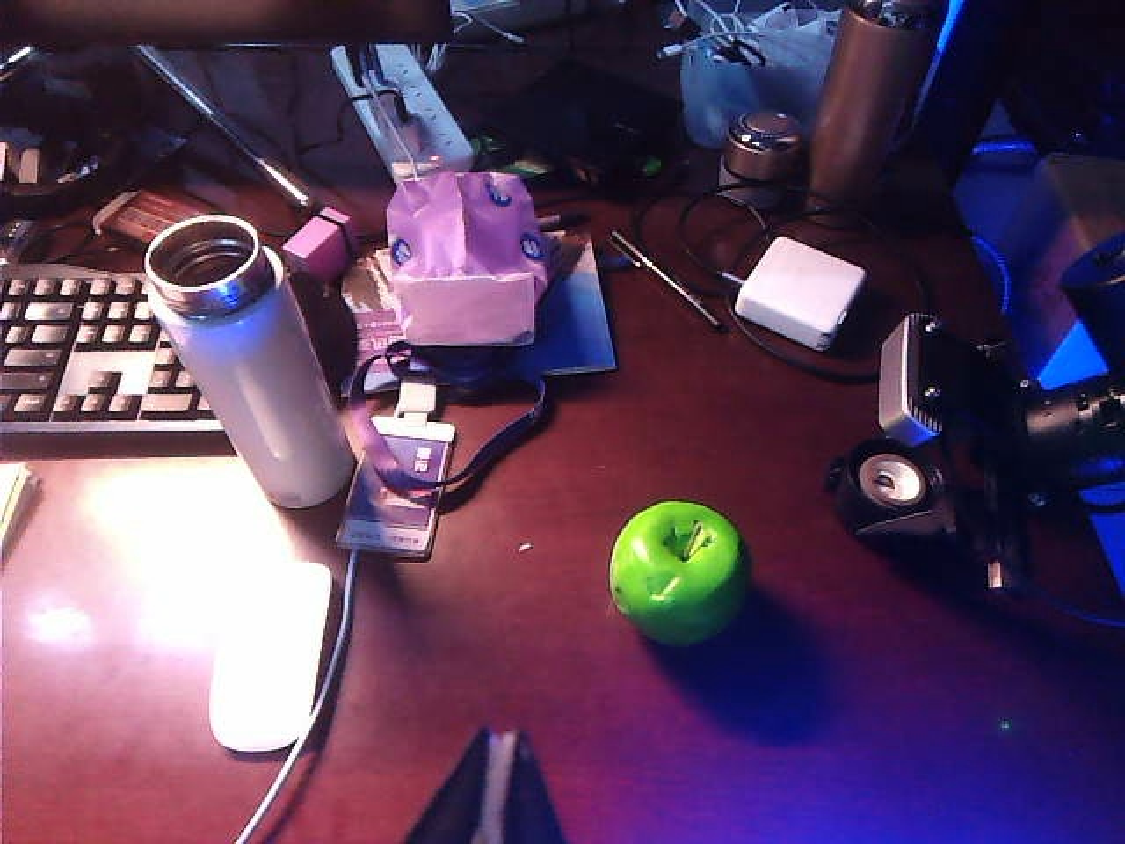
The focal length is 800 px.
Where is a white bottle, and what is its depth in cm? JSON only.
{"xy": [220, 298], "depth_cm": 39.7}
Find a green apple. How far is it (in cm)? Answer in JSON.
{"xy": [681, 561], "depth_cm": 44.2}
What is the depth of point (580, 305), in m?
0.643
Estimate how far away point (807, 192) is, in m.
0.700
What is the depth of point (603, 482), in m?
0.555
